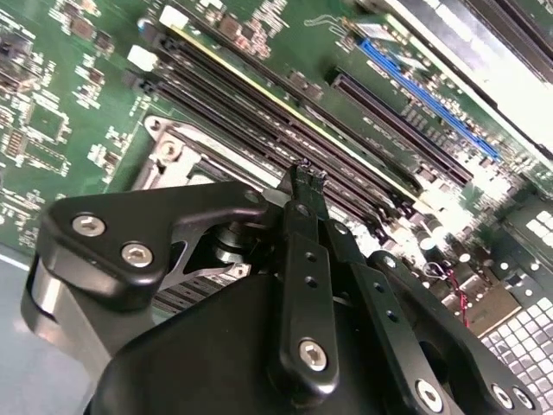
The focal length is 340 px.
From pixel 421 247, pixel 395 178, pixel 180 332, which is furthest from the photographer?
pixel 421 247

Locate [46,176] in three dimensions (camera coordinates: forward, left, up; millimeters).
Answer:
(181, 123, 15)

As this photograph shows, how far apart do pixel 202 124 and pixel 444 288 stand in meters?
0.17

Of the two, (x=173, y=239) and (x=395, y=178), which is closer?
(x=173, y=239)

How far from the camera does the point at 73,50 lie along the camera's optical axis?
0.497 feet

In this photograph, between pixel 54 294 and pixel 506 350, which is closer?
pixel 54 294

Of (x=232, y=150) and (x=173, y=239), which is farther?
(x=232, y=150)

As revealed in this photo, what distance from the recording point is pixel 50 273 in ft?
0.23

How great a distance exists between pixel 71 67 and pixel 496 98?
170mm

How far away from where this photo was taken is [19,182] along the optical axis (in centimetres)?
18.3

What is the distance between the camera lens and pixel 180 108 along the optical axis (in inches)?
6.44

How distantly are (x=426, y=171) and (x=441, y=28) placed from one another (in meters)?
0.11

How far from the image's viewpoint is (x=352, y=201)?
0.620 ft

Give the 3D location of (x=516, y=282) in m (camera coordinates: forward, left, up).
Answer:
(0.186, -0.133, -0.043)

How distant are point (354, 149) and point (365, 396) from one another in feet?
0.41

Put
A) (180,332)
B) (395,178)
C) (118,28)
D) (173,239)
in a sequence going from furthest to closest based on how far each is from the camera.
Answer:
(395,178) > (118,28) > (173,239) > (180,332)

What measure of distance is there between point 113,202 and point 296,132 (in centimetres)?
10.4

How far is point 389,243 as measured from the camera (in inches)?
7.14

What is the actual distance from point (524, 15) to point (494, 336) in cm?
16.0

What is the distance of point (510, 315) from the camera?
0.18 m

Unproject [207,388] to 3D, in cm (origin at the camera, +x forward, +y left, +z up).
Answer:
(5.8, 1.2, -3.1)

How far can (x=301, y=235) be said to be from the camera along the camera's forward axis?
0.10 meters

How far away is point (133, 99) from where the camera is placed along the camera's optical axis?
0.532 feet
